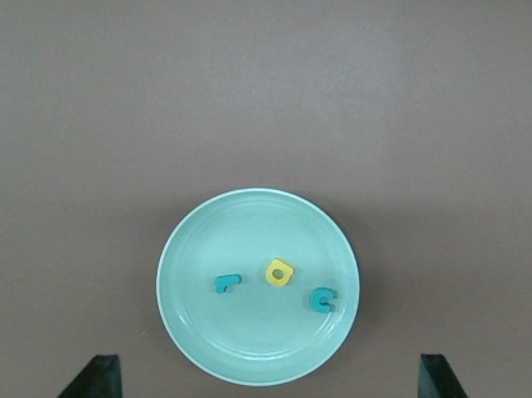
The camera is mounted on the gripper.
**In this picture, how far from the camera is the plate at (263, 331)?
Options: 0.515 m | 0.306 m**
0.515 m

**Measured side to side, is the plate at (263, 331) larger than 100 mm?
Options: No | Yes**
Yes

